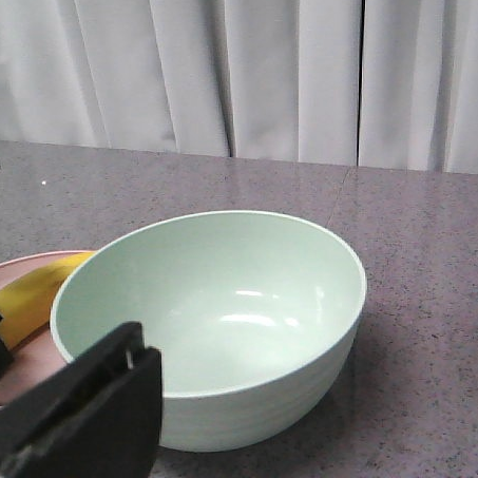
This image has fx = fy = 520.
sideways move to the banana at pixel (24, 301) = Left: 9.4 in.
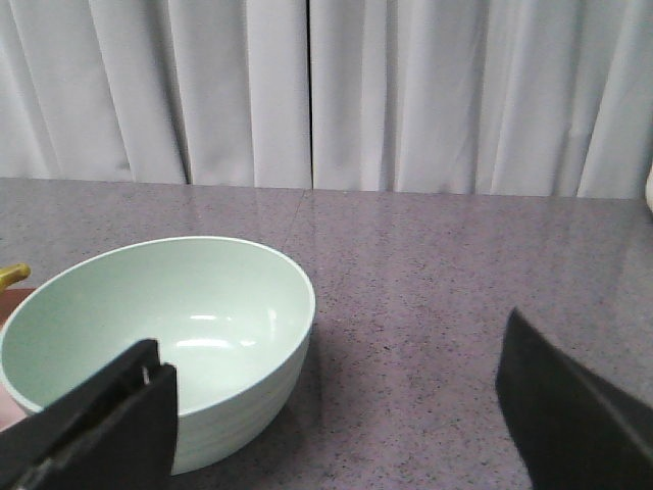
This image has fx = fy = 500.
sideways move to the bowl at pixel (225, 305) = Left: 3.5 in.
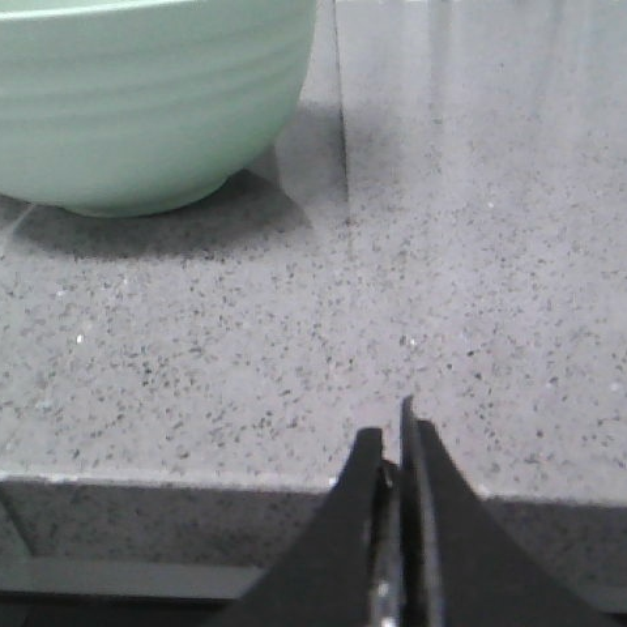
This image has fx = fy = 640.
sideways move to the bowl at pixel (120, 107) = Left: 3.7 in.
